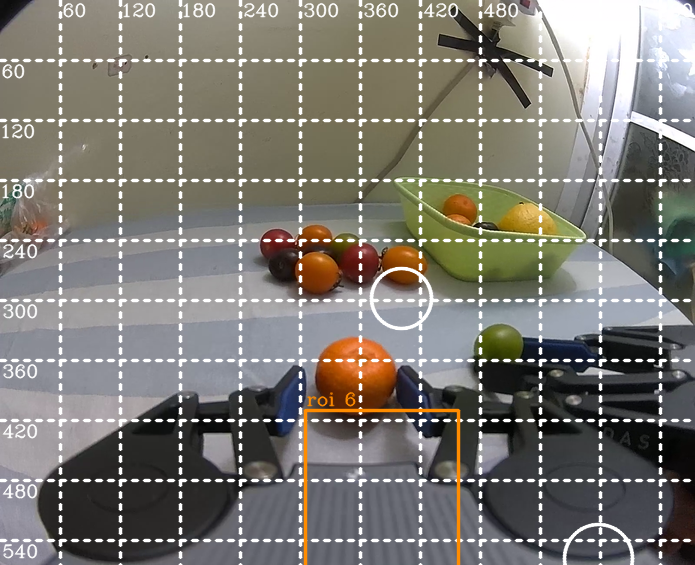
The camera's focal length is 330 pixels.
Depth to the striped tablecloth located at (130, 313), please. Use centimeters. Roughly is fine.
20 cm
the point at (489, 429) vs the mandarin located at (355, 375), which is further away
the mandarin located at (355, 375)
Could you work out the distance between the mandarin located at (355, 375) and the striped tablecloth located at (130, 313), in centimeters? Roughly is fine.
19 cm
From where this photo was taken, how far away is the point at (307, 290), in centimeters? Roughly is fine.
24 cm
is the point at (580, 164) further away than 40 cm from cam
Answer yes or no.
yes
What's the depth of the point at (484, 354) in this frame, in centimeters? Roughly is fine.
18 cm
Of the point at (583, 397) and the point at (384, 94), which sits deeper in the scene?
the point at (384, 94)
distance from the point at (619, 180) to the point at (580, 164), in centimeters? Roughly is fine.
9 cm
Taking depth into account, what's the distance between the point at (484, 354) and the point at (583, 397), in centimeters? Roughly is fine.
8 cm
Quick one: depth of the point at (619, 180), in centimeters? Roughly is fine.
46 cm
